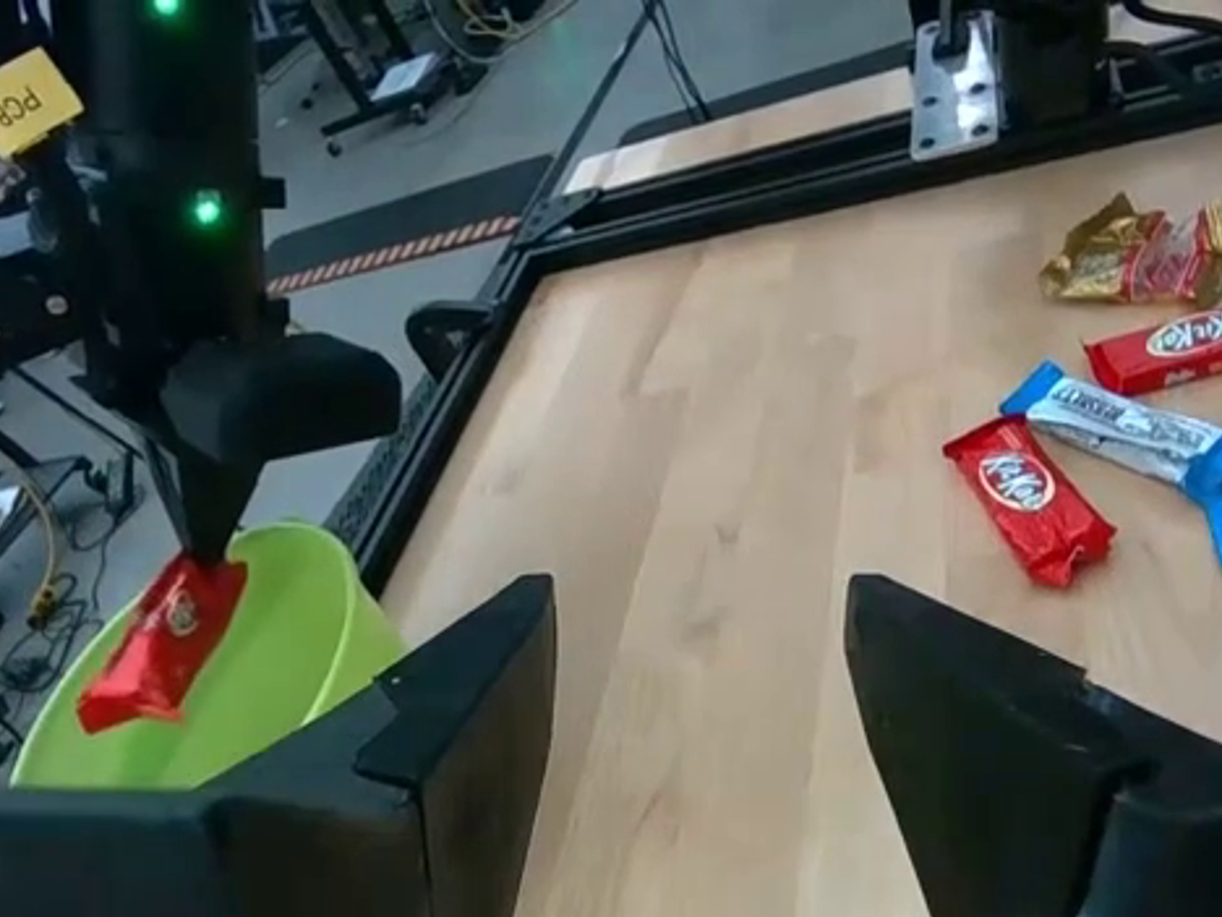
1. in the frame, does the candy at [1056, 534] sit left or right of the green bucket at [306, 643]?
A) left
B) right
B
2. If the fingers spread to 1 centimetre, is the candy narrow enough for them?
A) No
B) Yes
A
